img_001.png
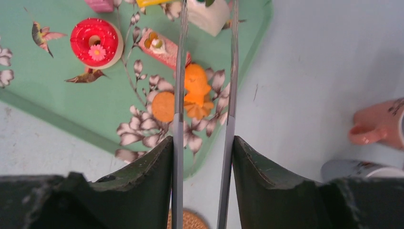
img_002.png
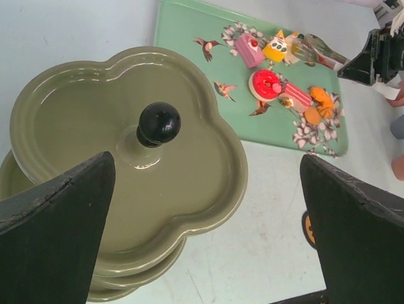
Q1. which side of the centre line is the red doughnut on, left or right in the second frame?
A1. Right.

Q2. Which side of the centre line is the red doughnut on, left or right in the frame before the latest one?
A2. Left.

